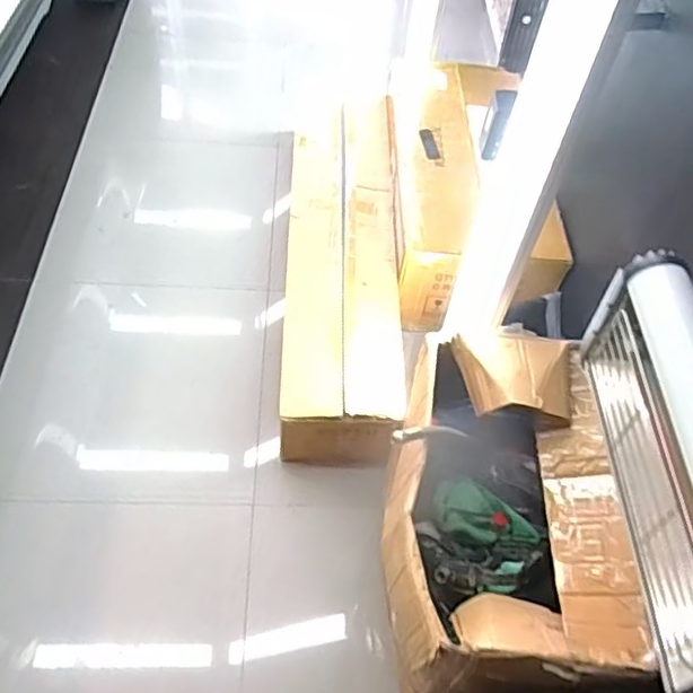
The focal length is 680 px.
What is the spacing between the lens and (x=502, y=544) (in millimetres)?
1227

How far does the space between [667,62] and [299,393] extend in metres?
0.878

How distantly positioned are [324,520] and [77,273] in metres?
1.261

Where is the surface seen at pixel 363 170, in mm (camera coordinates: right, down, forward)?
(44, -446, 1733)

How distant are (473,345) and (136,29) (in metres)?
1.932

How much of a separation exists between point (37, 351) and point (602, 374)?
1.759 m

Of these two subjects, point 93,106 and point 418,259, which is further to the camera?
point 93,106

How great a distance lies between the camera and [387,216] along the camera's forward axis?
5.449 feet

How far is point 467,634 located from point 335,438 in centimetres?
54.1

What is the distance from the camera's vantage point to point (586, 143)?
141.4 cm

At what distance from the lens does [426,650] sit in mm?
936

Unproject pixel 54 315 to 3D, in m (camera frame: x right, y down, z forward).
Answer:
(-0.904, -0.096, 2.112)

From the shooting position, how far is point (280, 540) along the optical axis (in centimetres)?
146.2

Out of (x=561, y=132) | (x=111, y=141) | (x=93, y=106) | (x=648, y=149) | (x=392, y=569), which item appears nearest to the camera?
(x=561, y=132)

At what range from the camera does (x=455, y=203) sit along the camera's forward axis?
5.349 feet

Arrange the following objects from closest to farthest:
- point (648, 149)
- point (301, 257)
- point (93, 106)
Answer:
point (648, 149)
point (301, 257)
point (93, 106)

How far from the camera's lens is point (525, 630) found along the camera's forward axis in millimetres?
958

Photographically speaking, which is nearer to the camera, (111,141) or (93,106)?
(93,106)

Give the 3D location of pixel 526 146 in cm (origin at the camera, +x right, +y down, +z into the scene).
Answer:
(26.6, -29.7, 100.9)

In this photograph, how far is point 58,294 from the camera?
2117mm

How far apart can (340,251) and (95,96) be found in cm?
105.1

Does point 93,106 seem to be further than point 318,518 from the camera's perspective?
Yes

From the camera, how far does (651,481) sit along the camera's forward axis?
2.171ft
